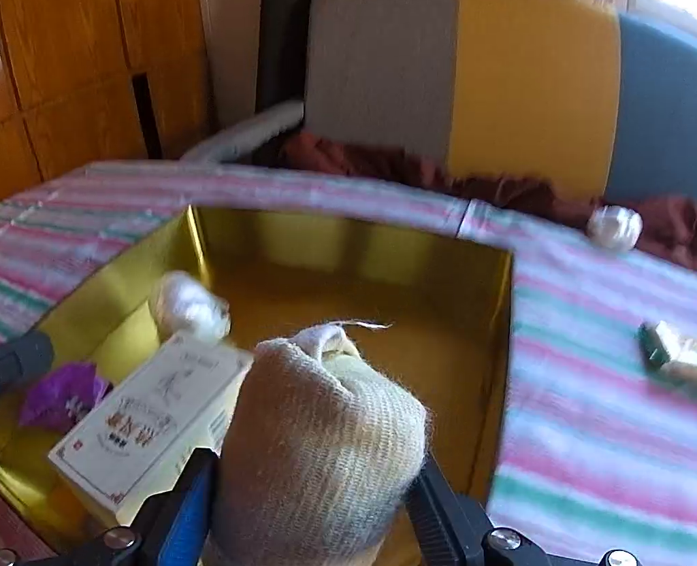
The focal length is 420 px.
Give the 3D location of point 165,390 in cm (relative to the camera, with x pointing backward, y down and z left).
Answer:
(-16.5, 4.5, 8.0)

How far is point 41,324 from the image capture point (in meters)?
0.220

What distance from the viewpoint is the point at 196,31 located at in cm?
119.8

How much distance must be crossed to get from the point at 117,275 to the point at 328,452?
264 mm

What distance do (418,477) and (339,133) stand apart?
1.011m

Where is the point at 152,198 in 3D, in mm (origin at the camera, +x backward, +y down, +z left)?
(-520, -122, 262)

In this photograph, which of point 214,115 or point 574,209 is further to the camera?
point 214,115

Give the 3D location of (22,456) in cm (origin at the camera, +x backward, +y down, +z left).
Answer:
(-19.0, 10.3, 20.7)

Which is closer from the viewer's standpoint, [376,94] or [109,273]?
[109,273]

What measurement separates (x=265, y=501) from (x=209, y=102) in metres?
1.529

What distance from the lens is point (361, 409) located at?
3.56 inches

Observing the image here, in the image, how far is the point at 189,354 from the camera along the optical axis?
18.6 cm

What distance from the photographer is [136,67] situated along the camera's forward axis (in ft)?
3.306

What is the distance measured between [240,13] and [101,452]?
1.463 m

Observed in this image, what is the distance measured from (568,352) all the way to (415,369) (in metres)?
0.117

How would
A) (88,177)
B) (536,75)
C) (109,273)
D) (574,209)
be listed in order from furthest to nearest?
(536,75)
(88,177)
(574,209)
(109,273)

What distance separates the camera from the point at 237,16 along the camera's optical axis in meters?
1.188

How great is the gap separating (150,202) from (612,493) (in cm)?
57.1

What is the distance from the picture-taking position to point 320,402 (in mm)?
92

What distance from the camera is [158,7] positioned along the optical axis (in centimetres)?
100.8

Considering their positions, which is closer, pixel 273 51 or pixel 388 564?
pixel 388 564

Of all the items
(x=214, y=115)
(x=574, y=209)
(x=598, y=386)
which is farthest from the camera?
(x=214, y=115)

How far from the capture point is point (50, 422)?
0.173 meters
